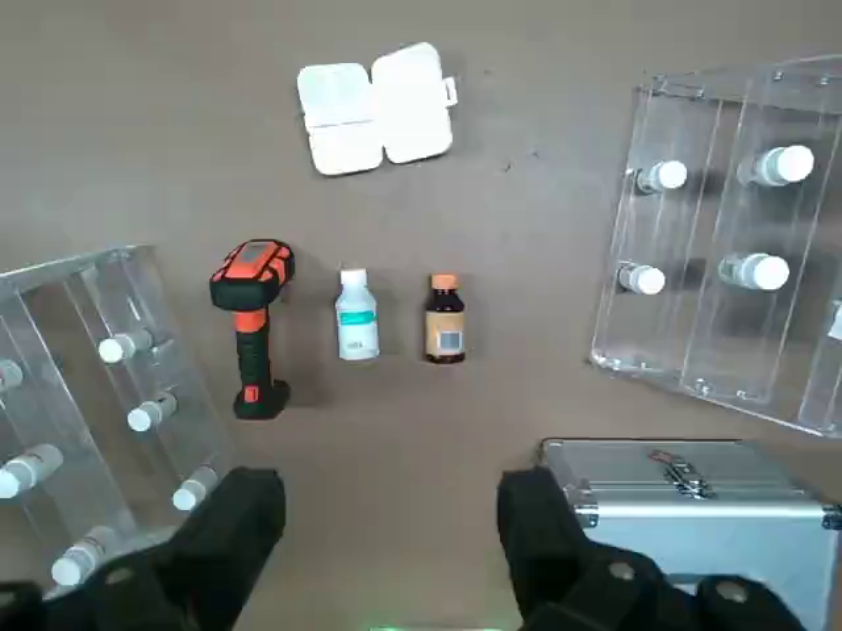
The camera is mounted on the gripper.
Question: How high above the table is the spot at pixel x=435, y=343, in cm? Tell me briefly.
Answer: The spot at pixel x=435, y=343 is 3.8cm above the table.

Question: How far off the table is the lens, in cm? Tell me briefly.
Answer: The lens's height over the table is 58.5cm.

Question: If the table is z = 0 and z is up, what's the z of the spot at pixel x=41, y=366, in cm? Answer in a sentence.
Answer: Relative to the table, the height of the spot at pixel x=41, y=366 is 8.9cm.

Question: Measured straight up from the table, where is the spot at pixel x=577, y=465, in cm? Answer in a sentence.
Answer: Measured up from the table, the spot at pixel x=577, y=465 is at 7.1cm.

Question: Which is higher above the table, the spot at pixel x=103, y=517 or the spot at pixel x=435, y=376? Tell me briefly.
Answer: The one that's higher is the spot at pixel x=103, y=517.

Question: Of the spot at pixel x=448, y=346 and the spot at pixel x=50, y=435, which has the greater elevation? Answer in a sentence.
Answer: Of the spot at pixel x=448, y=346 and the spot at pixel x=50, y=435, the spot at pixel x=50, y=435 is higher.

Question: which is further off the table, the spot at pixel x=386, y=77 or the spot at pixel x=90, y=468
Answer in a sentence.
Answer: Of the spot at pixel x=386, y=77 and the spot at pixel x=90, y=468, the spot at pixel x=90, y=468 is higher.

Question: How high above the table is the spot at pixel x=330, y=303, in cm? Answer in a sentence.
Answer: Relative to the table, the height of the spot at pixel x=330, y=303 is 0.0cm.

